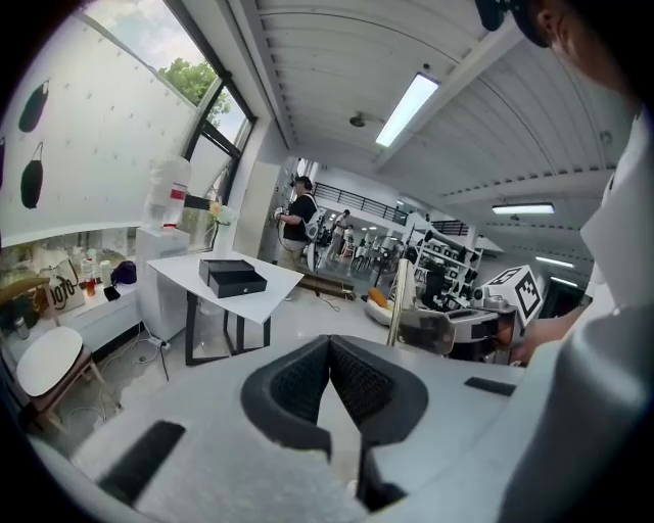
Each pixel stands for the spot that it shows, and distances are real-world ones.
The segment joining the point at (x=251, y=259) and the point at (x=287, y=136) has a length of 287 cm.
Seen from the camera, the point at (x=287, y=136) lies at a depth of 257 cm.
When the point at (x=328, y=278) and the point at (x=379, y=214) are compared by camera distance, the farther is the point at (x=379, y=214).
From where the picture was taken, the point at (x=417, y=135) is about 172 cm away.
The distance between the lens and the point at (x=292, y=312) is 196 cm.
The difference in camera distance, the point at (x=457, y=191) minus the point at (x=251, y=259), is 159 cm.
